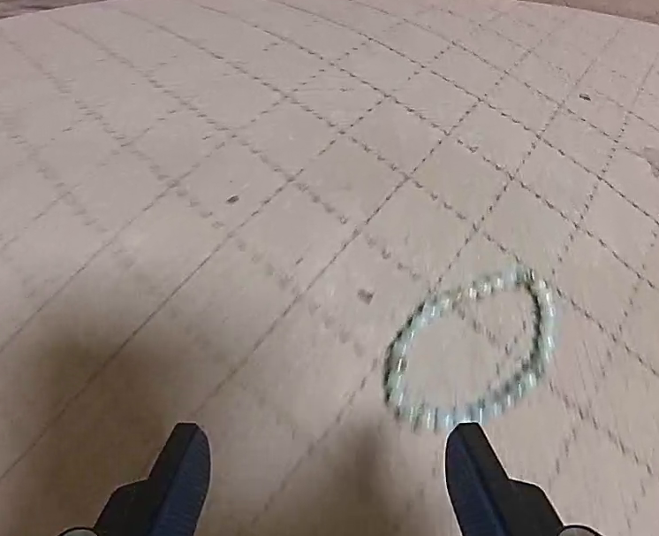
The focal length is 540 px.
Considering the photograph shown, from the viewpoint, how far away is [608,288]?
193mm

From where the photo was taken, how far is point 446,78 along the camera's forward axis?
0.258 m

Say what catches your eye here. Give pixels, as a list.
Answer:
- pale bead bracelet (471, 349)

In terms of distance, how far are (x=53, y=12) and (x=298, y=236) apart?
0.251 m

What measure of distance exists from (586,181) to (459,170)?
0.061 meters

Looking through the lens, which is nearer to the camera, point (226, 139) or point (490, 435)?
point (490, 435)

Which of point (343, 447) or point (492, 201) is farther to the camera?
point (492, 201)

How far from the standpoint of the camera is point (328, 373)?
169 mm

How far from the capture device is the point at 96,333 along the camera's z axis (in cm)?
17.1

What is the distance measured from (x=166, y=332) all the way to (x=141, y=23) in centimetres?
20.2

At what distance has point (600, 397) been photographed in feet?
0.553

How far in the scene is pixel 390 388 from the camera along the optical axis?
167 millimetres

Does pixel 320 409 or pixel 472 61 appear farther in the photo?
pixel 472 61

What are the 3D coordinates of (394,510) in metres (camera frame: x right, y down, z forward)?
(0.019, 0.071, 0.147)

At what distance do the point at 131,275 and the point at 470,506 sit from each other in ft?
0.458

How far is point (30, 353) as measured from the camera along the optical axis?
16.4cm

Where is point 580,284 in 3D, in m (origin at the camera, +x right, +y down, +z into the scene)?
(0.096, 0.005, 0.193)

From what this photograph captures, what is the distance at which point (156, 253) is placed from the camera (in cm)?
18.9
